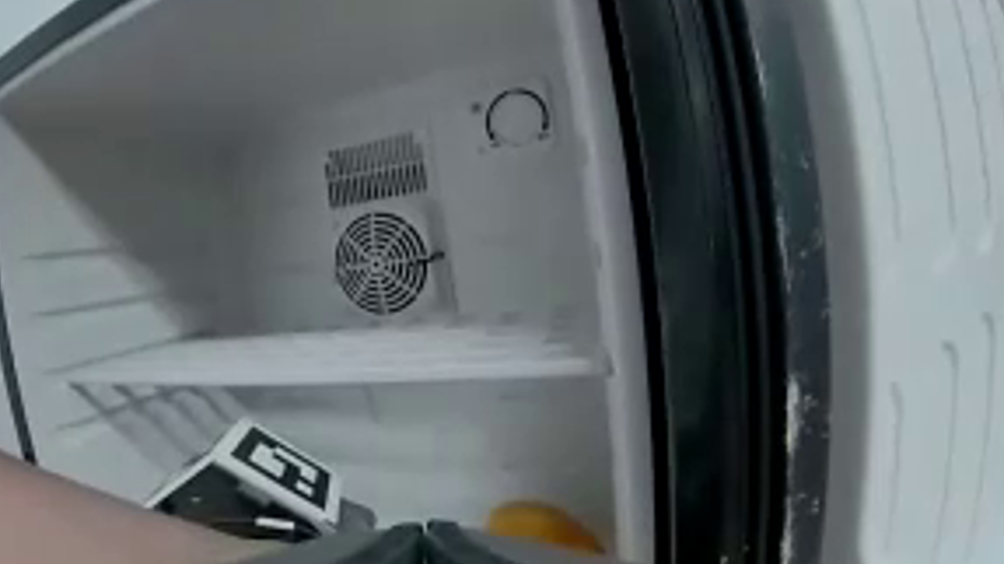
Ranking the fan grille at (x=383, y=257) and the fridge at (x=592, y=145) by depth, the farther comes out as the fan grille.
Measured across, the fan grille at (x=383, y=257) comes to 7.7 cm.
